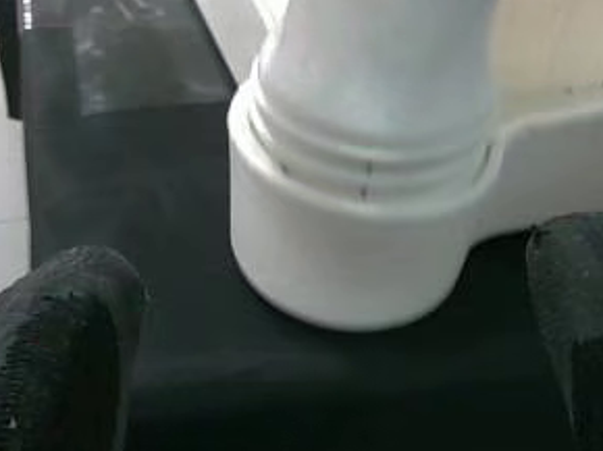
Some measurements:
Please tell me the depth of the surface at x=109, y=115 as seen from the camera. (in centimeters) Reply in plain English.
The camera is separated from the surface at x=109, y=115 by 25.9 centimeters.
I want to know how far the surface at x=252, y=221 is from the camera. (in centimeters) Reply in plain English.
The z-distance from the camera to the surface at x=252, y=221 is 19.1 centimeters.
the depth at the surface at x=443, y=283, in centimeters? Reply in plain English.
The depth of the surface at x=443, y=283 is 19.8 centimeters.
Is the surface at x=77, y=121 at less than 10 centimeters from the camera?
nope
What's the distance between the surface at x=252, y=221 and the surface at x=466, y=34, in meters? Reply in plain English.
The estimated distance from the surface at x=466, y=34 to the surface at x=252, y=221 is 0.065 meters.
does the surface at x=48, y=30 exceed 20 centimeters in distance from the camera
yep
